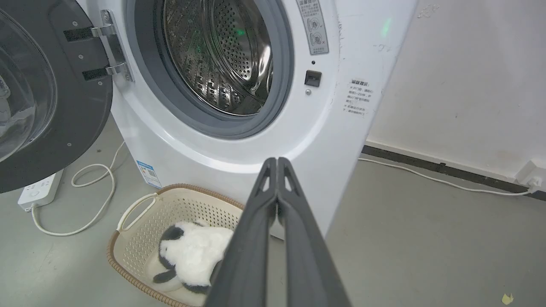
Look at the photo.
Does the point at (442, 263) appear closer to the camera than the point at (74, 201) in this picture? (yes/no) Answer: Yes
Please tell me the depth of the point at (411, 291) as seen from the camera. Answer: 52.0 centimetres
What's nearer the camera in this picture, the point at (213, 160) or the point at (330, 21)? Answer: The point at (330, 21)
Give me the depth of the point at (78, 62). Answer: 37.7 centimetres
